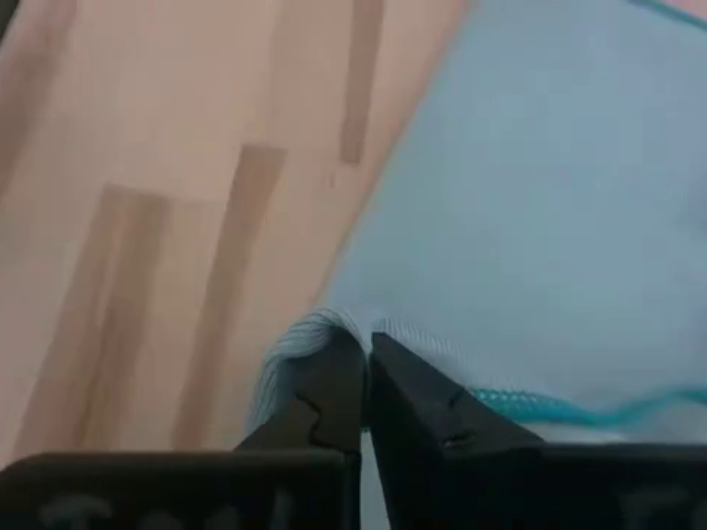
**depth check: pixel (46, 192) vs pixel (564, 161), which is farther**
Pixel (564, 161).

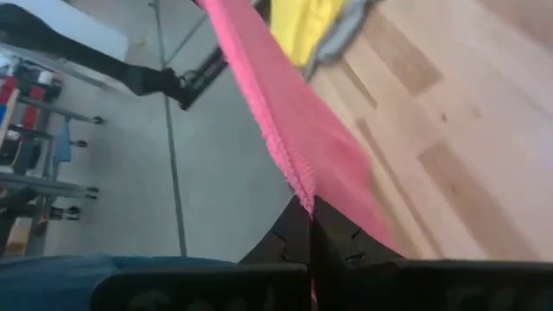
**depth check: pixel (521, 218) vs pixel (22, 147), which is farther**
Pixel (22, 147).

